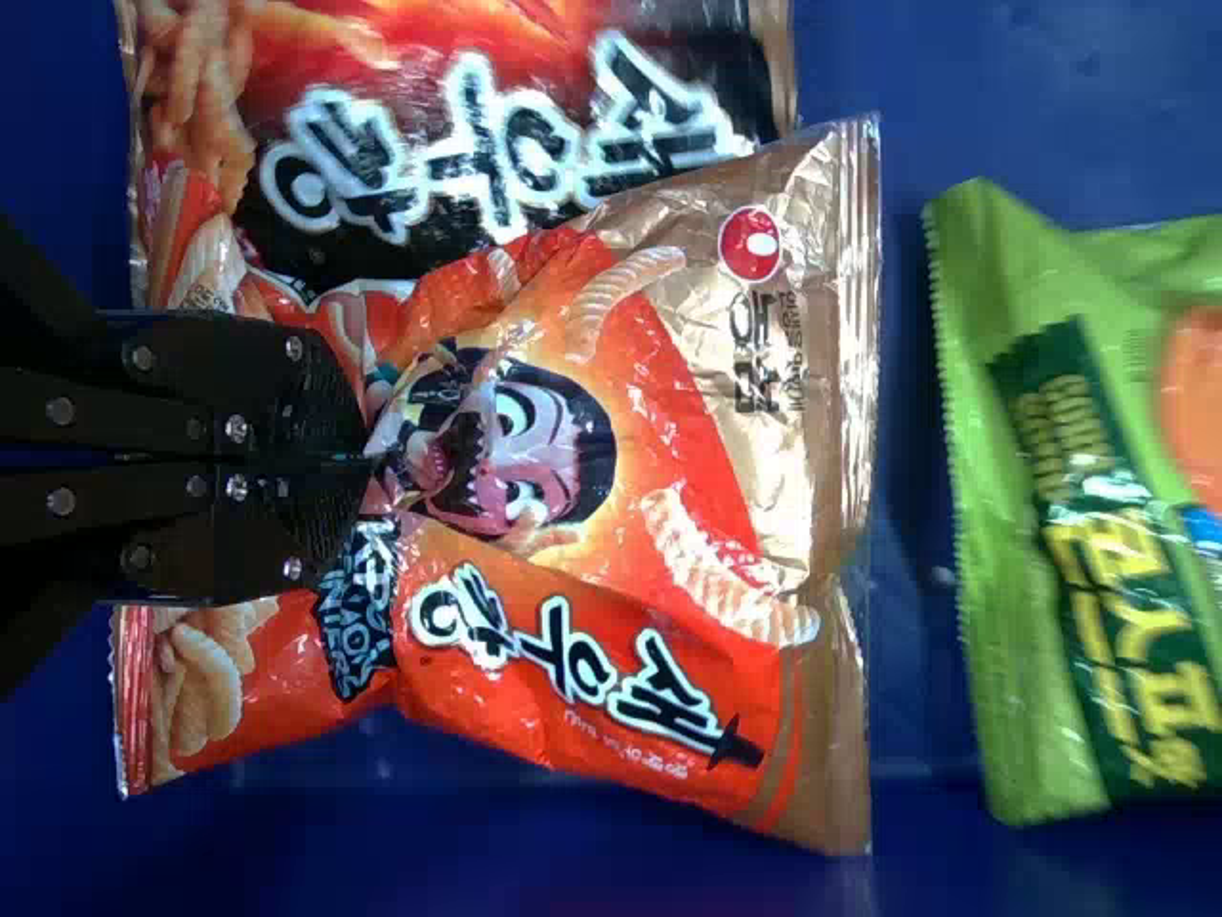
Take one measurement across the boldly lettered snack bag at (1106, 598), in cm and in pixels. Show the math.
Actual span ≈ 13.9 cm
Opposite edges: (1075, 236), (1124, 802)
Span in the image = √((1124 - 1075)² + (802 - 236)²) = 568 px
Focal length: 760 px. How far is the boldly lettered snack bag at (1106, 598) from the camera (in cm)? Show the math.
Depth = focal length × actual span / span in the image = 760 × 13.9 / 568 = 18.6 cm
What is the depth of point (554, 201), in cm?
19.7
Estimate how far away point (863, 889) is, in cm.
17.4
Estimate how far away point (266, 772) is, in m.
0.24
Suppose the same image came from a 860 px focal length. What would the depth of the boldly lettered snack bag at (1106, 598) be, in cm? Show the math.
Depth = focal length × actual span / span in the image = 860 × 13.9 / 568 = 21.0 cm
